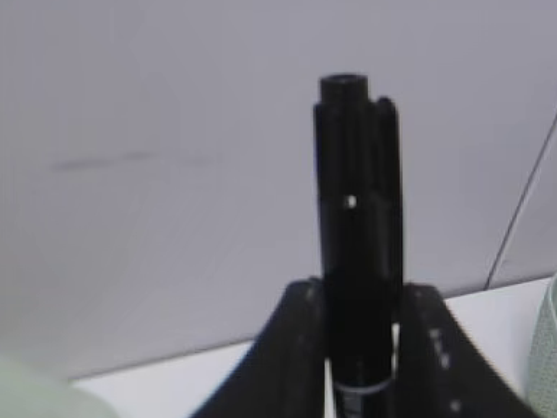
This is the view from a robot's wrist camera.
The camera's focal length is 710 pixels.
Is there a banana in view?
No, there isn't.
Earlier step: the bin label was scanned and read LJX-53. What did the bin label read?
The bin label read LJX-53.
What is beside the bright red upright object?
The upright object is actually black, and there are dark gripper fingers beside it.
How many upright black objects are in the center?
There is one upright black object in the center.
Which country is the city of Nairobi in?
Nairobi is in Kenya.
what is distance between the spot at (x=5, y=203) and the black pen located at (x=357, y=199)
roughly 27.5 centimetres
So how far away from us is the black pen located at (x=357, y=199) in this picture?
roughly 10.7 centimetres
